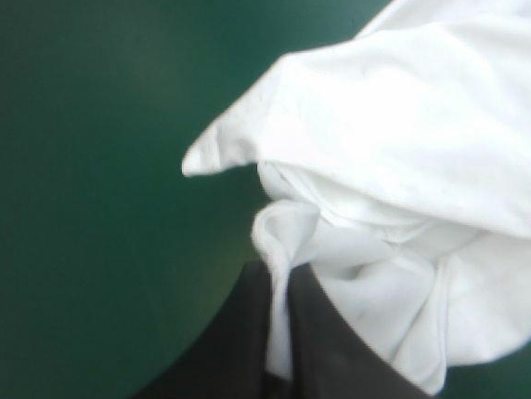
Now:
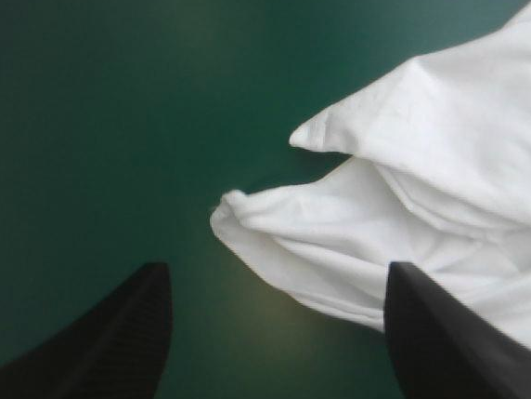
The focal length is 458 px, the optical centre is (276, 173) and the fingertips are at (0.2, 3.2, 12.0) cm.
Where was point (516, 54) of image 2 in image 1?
[379, 59]
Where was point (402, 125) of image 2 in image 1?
[293, 120]
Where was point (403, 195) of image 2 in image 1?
[314, 199]
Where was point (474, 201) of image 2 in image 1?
[375, 193]
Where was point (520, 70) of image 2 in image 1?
[384, 70]
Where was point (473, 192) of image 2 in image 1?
[371, 184]
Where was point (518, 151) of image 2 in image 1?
[398, 143]
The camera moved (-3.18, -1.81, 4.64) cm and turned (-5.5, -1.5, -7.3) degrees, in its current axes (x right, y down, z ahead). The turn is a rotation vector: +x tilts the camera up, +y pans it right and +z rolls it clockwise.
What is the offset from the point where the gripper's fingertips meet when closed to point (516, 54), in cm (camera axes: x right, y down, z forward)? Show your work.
In image 1: (379, 59)
Lens distortion: small
Corrected for the turn = (379, 59) rotated by (5.5, 1.5, 7.3) degrees = (412, 26)
Disparity in x = 412 − 516 = -104 px
Pixels from centre = 412 − 276 = 136 px
Depth = (focal length × move right − pixels from centre × move ahead) / disparity = (458 × (-3.18) − 136 × 4.64) / (-104) = (-1456.44 − 631.04) / (-104) = -2087.48 / (-104) = 20.1 cm
Right of the camera = (x − centre x) × depth / focal length = (516 − 276) × 20.1 / 458 = 10.5 cm
Down from the camera = (y − centre y) × depth / focal length = (54 − 173) × 20.1 / 458 = -5.2 cm
From the fingertips = (right, down, depth) − fingertips = (10.5, -5.2, 20.1) − (0.2, 3.2, 12.0) = (10.3, -8.4, 8.1) cm
Would closing now pinch that exact spot? no
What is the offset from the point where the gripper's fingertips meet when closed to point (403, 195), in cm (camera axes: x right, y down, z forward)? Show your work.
In image 1: (314, 199)
Lens distortion: small
Corrected for the turn = (314, 199) rotated by (5.5, 1.5, 7.3) degrees = (325, 161)
Disparity in x = 325 − 403 = -78 px
Pixels from centre = 325 − 276 = 49 px
Depth = (focal length × move right − pixels from centre × move ahead) / disparity = (458 × (-3.18) − 49 × 4.64) / (-78) = (-1456.44 − 227.36) / (-78) = -1683.8 / (-78) = 21.6 cm
Right of the camera = (x − centre x) × depth / focal length = (403 − 276) × 21.6 / 458 = 6.0 cm
Down from the camera = (y − centre y) × depth / focal length = (195 − 173) × 21.6 / 458 = 1.0 cm
From the fingertips = (right, down, depth) − fingertips = (6.0, 1.0, 21.6) − (0.2, 3.2, 12.0) = (5.8, -2.2, 9.6) cm
Would closing now pinch that exact spot? no
